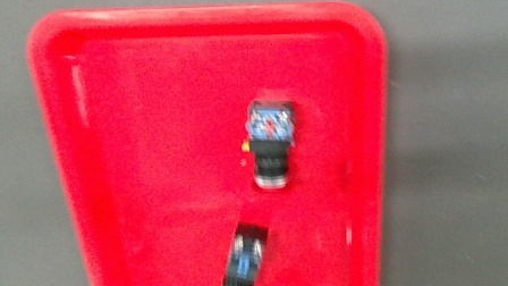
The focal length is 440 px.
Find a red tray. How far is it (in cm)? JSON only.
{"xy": [147, 92], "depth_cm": 35.1}
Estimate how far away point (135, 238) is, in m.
0.407
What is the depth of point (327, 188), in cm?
38.2
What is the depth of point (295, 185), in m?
0.382
